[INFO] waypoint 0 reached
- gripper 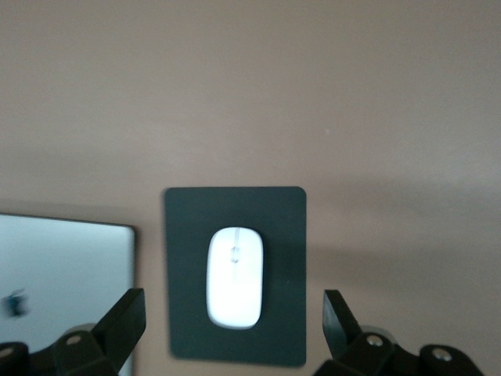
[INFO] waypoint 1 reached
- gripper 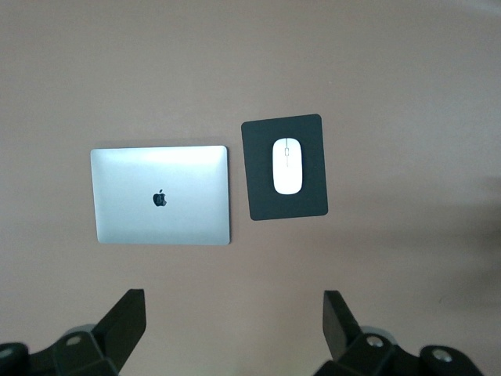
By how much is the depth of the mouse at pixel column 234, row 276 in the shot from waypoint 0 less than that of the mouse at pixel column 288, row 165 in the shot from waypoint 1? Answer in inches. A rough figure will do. 11
